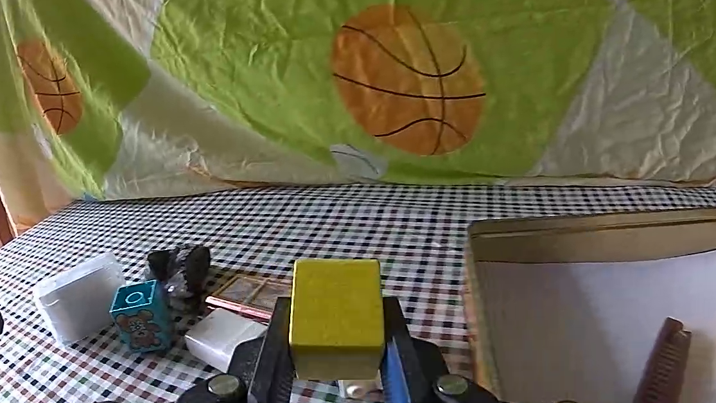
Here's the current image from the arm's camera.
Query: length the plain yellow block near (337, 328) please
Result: Looks like 1.3 inches.
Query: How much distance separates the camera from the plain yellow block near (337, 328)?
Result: 3.7 inches.
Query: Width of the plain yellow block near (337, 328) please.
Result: The plain yellow block near (337, 328): about 0.9 inches.
